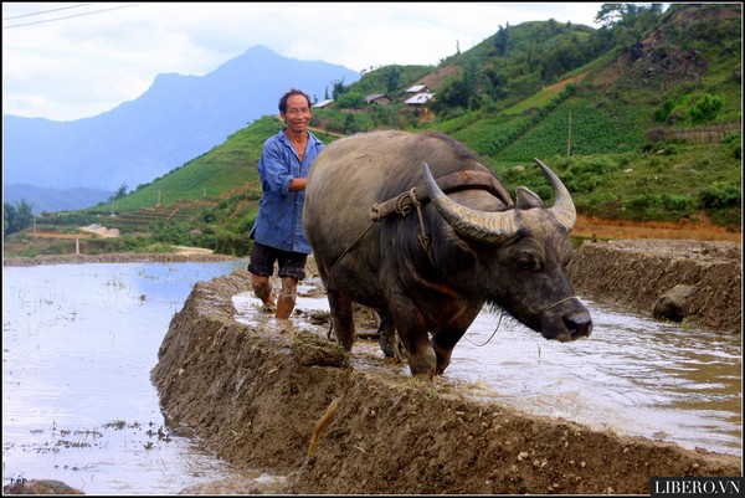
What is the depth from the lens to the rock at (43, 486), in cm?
374.2
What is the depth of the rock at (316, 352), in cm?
615.2
